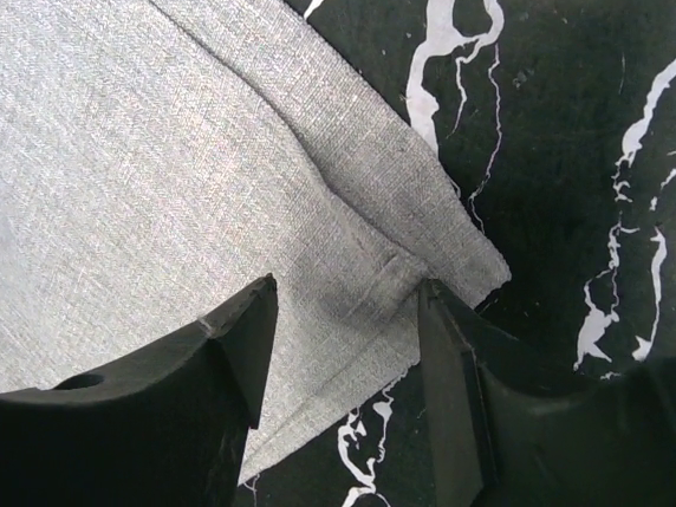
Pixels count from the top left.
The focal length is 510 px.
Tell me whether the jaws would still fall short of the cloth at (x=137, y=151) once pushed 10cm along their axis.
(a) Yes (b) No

b

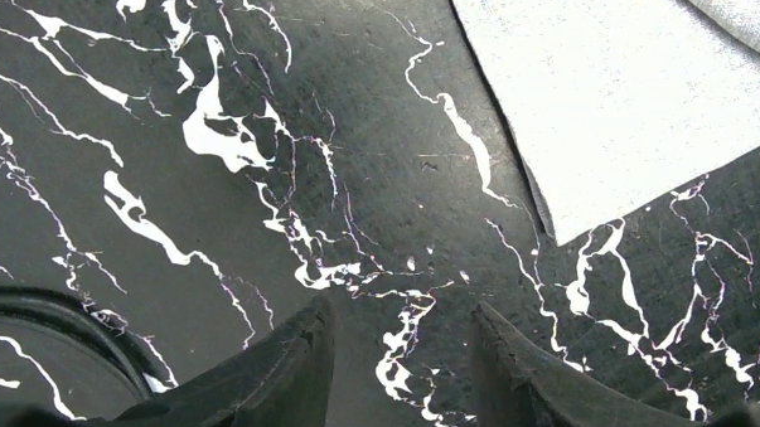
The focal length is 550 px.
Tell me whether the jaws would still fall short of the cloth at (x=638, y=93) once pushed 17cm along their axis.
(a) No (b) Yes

a

